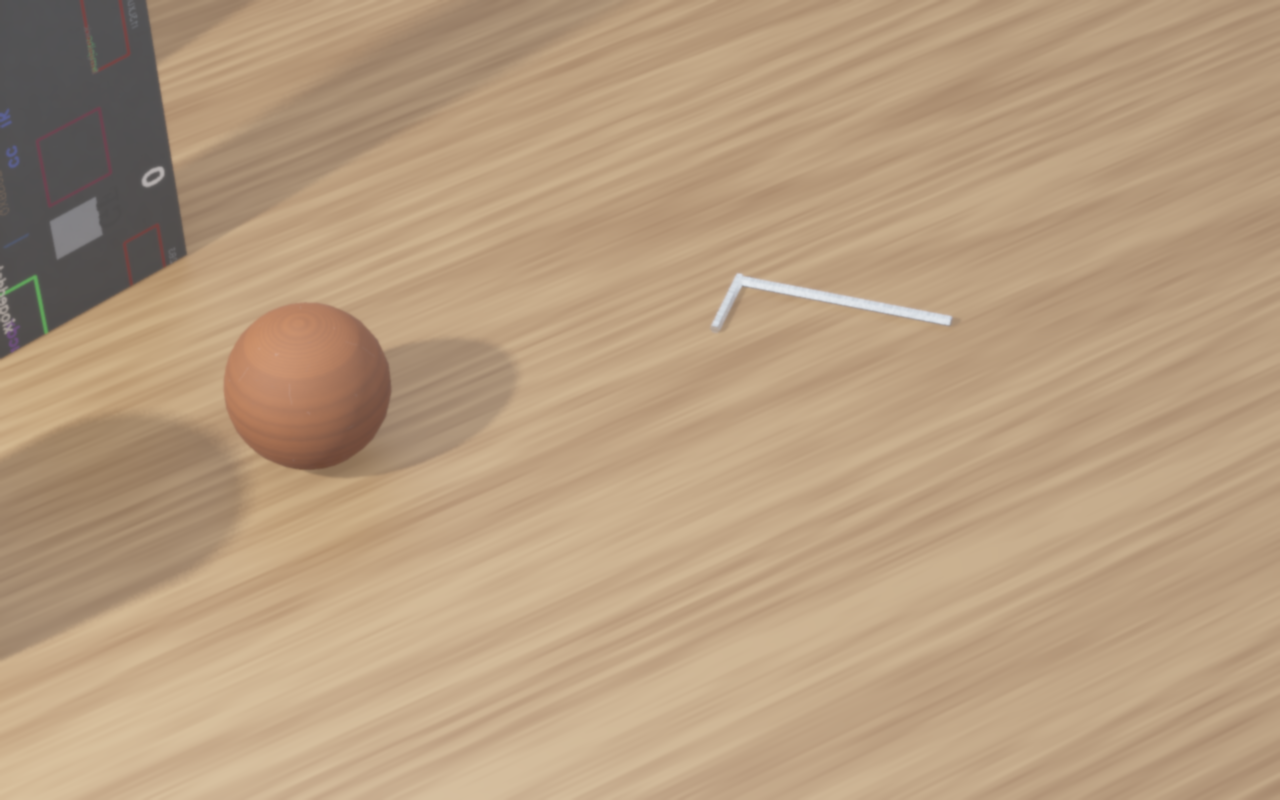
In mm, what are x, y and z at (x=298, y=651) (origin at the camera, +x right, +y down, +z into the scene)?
(-111, 82, 1169)

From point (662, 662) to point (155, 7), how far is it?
1.365 ft

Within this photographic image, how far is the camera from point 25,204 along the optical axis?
1.250 meters

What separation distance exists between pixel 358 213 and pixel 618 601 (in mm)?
226

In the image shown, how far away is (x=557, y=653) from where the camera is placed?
116.4 centimetres

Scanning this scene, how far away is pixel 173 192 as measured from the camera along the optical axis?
129.7 centimetres

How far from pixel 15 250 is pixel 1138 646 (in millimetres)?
413

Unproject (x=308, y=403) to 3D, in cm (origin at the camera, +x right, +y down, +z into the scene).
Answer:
(-11.0, 0.1, 119.4)

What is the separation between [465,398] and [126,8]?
17.8 cm

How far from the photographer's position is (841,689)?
3.765 feet

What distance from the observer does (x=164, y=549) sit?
1.206m

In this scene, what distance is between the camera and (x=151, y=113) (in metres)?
1.270

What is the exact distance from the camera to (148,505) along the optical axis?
4.011ft

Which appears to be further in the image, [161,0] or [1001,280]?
[161,0]

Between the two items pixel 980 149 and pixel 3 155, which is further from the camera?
pixel 980 149

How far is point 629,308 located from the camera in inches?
50.71

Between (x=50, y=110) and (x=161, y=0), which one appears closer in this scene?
(x=50, y=110)

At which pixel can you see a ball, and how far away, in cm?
[307, 386], 119.3 cm
